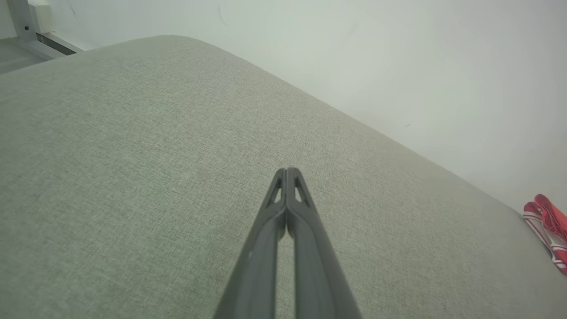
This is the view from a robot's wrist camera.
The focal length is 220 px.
What is the Euclidean distance between the spot at pixel (512, 156) and the spot at pixel (183, 243) in millimeters?
=> 858 millimeters
What's the distance to the spot at pixel (455, 103) from the camera position in millimeters?
=> 553 millimeters
Quick one: depth of the spot at pixel (136, 301) in millimeters?
=> 130 millimeters
Which has the larger distance to the camera, the spot at pixel (59, 151) or the spot at pixel (262, 72)?
=> the spot at pixel (262, 72)
Where along the depth axis is the spot at pixel (183, 243), counting from the camera in millimeters?
=> 160 millimeters
